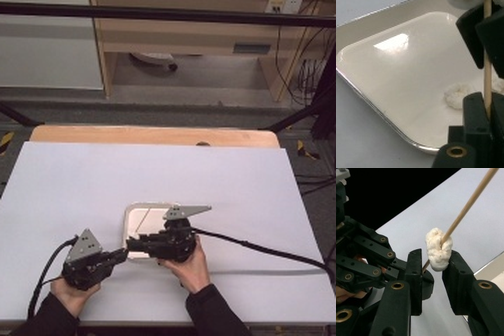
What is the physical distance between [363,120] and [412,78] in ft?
0.17

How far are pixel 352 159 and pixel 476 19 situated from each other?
111 mm

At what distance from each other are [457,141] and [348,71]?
0.478ft

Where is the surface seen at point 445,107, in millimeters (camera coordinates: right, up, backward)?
(20, -18, -181)

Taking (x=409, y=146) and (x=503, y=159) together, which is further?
(x=409, y=146)

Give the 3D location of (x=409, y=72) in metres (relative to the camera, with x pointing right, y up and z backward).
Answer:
(-0.008, 0.009, -0.207)

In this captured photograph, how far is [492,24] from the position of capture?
0.274 feet

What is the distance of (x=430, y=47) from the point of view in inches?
9.06

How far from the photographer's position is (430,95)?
189mm

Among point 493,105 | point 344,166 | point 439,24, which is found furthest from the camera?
point 439,24

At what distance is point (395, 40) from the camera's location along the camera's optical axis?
237 millimetres

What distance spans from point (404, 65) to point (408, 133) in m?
0.07

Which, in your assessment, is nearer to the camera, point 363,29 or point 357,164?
point 357,164

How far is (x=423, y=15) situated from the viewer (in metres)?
0.27

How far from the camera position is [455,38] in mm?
241

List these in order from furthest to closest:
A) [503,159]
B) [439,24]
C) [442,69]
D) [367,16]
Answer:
[439,24] → [367,16] → [442,69] → [503,159]

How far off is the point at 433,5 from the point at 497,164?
223mm

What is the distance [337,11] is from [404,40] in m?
0.08

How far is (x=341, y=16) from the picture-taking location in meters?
0.27

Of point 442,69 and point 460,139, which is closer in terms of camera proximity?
point 460,139

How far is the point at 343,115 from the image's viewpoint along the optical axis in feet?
0.59

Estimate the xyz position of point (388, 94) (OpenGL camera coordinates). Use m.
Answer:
(-0.023, -0.008, -0.190)

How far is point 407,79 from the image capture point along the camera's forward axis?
0.660 ft
